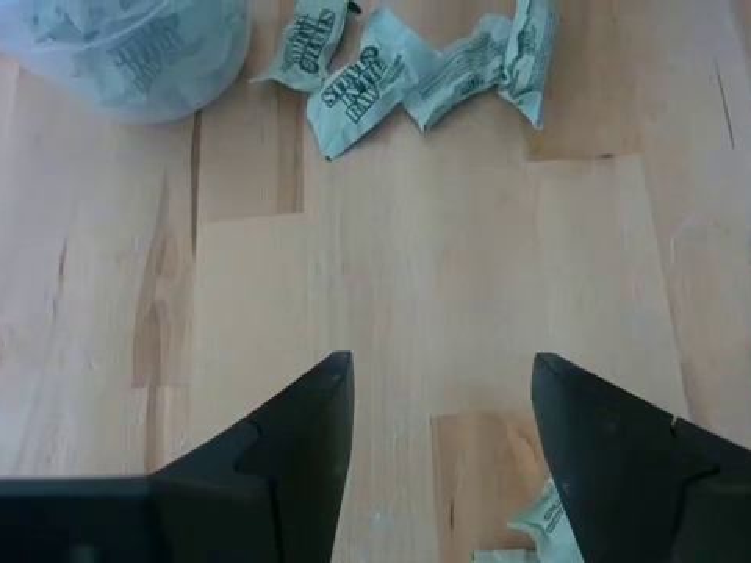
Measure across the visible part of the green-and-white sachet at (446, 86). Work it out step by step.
Actual size ≈ 5.4 cm
Edge pixels: (411, 117), (509, 34)
Size in the image = √((509 − 411)² + (117 − 34)²) = 128 px
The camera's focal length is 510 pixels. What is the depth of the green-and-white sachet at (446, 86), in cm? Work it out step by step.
Depth = focal length × actual size ÷ size in the image = 510 × 5.4 ÷ 128 = 21.5 cm
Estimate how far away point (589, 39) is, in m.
0.21
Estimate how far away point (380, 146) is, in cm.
20.3
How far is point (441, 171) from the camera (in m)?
0.20
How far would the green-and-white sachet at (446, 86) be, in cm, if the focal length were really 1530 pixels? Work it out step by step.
Depth = focal length × actual size ÷ size in the image = 1530 × 5.4 ÷ 128 = 64.5 cm
